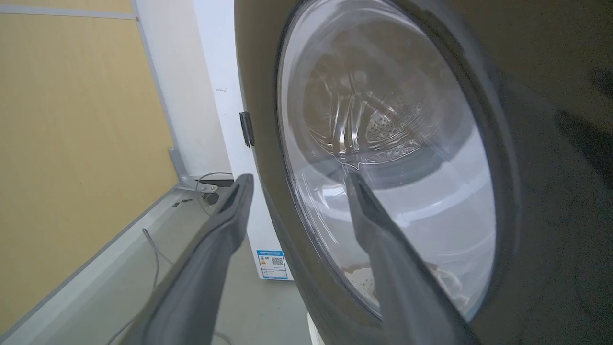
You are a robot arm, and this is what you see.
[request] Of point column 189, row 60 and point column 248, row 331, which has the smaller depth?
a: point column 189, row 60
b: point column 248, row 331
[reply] b
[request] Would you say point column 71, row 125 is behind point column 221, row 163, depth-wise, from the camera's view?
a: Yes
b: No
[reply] b
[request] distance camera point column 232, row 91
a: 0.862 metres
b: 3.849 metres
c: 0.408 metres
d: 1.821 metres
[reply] c
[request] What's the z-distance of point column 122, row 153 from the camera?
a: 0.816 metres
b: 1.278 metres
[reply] a
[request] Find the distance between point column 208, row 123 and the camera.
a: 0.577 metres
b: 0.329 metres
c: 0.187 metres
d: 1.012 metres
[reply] d
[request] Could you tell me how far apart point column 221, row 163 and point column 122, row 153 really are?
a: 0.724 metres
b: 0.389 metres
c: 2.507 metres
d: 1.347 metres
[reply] b
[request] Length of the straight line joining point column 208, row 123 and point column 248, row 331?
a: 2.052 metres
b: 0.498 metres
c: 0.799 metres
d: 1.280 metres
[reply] c
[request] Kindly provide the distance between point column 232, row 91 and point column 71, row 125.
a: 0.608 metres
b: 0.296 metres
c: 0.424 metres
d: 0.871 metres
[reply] a
